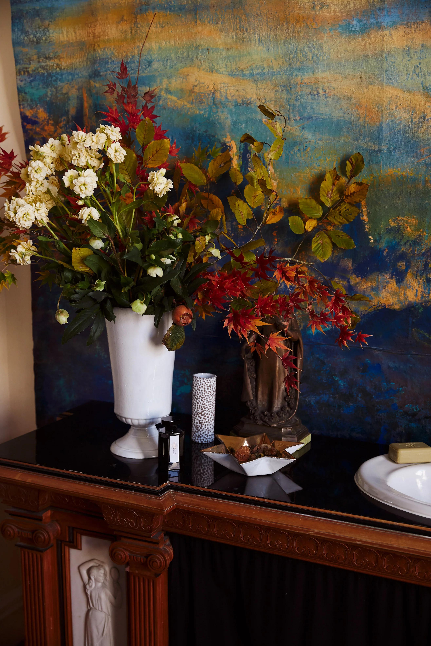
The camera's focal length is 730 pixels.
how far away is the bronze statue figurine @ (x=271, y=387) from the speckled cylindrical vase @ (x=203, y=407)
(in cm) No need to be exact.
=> Estimated: 16 cm.
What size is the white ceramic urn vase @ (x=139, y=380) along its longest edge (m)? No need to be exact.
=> That's around 0.31 m.
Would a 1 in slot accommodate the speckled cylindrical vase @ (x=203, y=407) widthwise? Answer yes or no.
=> no
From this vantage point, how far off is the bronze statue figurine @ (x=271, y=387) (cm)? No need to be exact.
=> 161 cm.
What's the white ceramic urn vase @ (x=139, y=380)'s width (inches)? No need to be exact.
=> Around 5 in, I'd say.
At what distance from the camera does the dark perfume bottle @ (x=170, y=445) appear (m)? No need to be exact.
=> 1.48 m.
